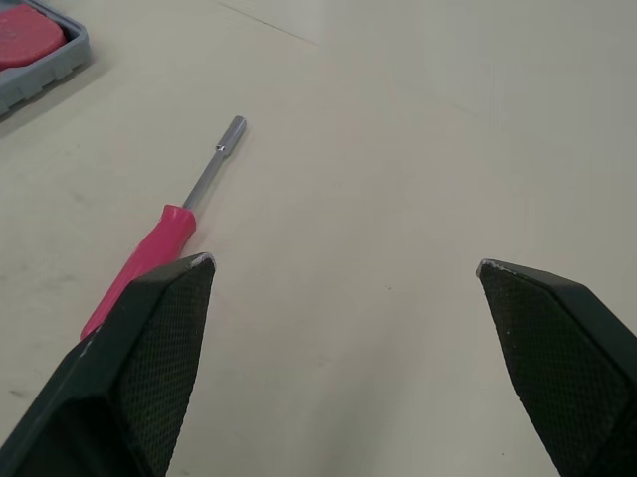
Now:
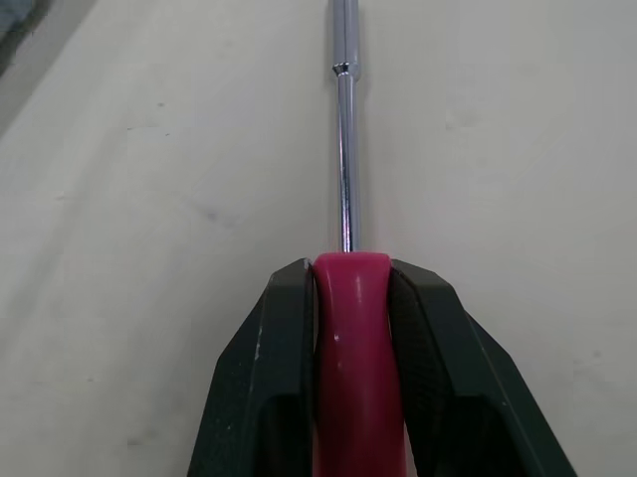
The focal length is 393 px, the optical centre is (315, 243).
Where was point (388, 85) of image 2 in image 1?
[185, 159]
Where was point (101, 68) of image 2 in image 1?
[54, 123]
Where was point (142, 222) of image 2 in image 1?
[42, 189]
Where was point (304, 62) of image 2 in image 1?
[152, 141]
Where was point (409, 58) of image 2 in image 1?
[202, 150]
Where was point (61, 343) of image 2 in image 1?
out of view
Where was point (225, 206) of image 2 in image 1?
[84, 191]
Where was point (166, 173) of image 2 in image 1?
[63, 172]
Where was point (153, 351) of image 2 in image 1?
[20, 240]
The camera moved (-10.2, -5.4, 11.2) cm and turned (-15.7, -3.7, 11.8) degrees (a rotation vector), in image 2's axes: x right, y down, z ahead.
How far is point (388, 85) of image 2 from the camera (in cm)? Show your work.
In image 1: (185, 159)
Lens distortion: small
With the camera's turn undone = (185, 159) rotated by (15.7, 3.7, -11.8) degrees = (175, 70)
Parallax in x = 175 - 388 = -213 px
Pixels from centre = 175 - 315 = -140 px
Depth = (focal length * move right - pixels from centre * move ahead) / parallax = (393 * (-10.2) - (-140) * 11.2) / (-213) = (-4008.6 - (-1568)) / (-213) = -2440.6 / (-213) = 11.5 cm
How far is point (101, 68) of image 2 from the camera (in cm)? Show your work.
In image 1: (54, 123)
Lens distortion: small
With the camera's turn undone = (54, 123) rotated by (15.7, 3.7, -11.8) degrees = (32, 62)
Parallax in x = 32 - 101 = -69 px
Pixels from centre = 32 - 315 = -283 px
Depth = (focal length * move right - pixels from centre * move ahead) / parallax = (393 * (-10.2) - (-283) * 11.2) / (-69) = (-4008.6 - (-3169.6)) / (-69) = -839 / (-69) = 12.2 cm
